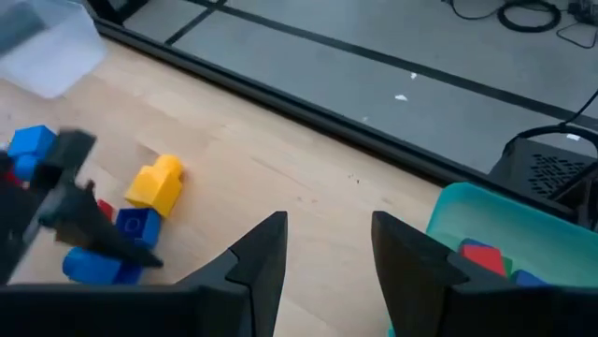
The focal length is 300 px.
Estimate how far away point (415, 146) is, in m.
0.29
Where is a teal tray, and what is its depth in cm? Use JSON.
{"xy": [505, 225], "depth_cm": 23.0}
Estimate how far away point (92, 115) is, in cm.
38.3
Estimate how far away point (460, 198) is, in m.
0.23
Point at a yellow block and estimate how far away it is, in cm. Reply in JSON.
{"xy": [157, 183], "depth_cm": 28.2}
